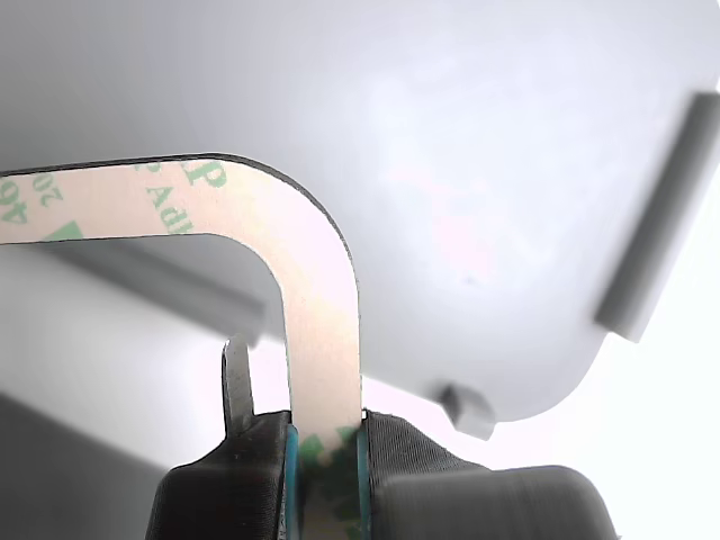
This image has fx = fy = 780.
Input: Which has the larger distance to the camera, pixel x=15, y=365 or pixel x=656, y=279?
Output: Pixel x=15, y=365.
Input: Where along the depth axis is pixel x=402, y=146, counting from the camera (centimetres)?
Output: 23.1 centimeters.
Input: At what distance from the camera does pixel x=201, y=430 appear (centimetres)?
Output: 29.1 centimeters.
